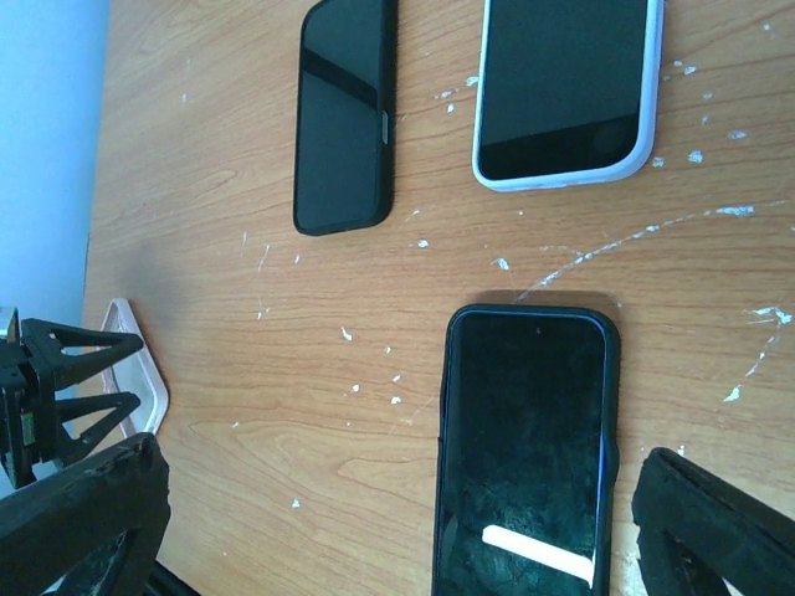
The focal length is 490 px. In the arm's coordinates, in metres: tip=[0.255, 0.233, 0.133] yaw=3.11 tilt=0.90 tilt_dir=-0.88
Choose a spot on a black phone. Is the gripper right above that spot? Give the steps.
Black phone: at (528, 447)
Spot straight below the gripper: (599, 414)
Offset right in the image: about -0.029 m
Offset up in the image: about -0.015 m
Image right, in the arm's axes = (cos(yaw), sin(yaw)) = (cos(3.11), sin(3.11)) = (-1.000, 0.032)
Image up, in the arm's axes = (-sin(yaw), cos(yaw)) = (-0.032, -1.000)
Move = offset right * image right + offset up * image up = -0.029 * (-1.000, 0.032) + (-0.015) * (-0.032, -1.000) = (0.029, 0.014) m
Goal = tip + move = (0.255, 0.233) + (0.029, 0.014) = (0.284, 0.247) m
Length of the move = sqrt(0.029^2 + 0.014^2) = 0.032 m
Lined up (within 0.02 m)? 0.032 >= 0.02, so no
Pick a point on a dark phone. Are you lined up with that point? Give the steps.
Dark phone: at (562, 81)
Spot straight below the gripper: (599, 414)
Offset right in the image: about -0.005 m
Offset up in the image: about 0.134 m
Image right, in the arm's axes = (cos(yaw), sin(yaw)) = (cos(3.11), sin(3.11)) = (-1.000, 0.032)
Image up, in the arm's axes = (-sin(yaw), cos(yaw)) = (-0.032, -1.000)
Move = offset right * image right + offset up * image up = -0.005 * (-1.000, 0.032) + 0.134 * (-0.032, -1.000) = (0.001, -0.134) m
Goal = tip + move = (0.255, 0.233) + (0.001, -0.134) = (0.256, 0.099) m
Length of the move = sqrt(0.001^2 + (-0.134)^2) = 0.134 m
Lined up (within 0.02 m)? 0.134 >= 0.02, so no
